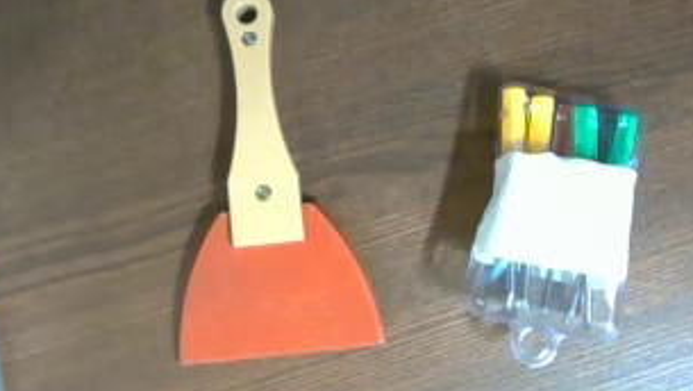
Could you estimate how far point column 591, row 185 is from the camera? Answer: approximately 0.337 m
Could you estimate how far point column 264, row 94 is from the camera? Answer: approximately 0.358 m
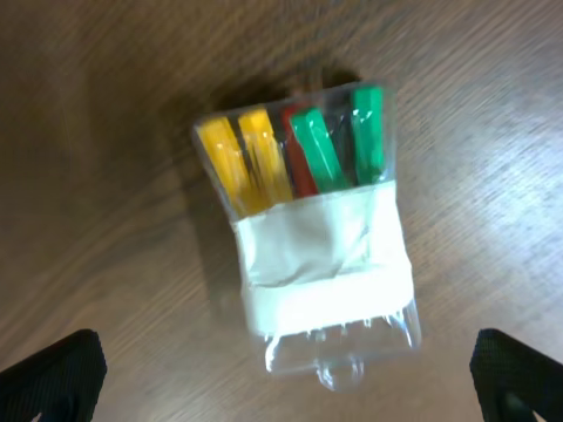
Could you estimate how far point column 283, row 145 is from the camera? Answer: approximately 0.139 m
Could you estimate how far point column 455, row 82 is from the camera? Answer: approximately 0.148 m
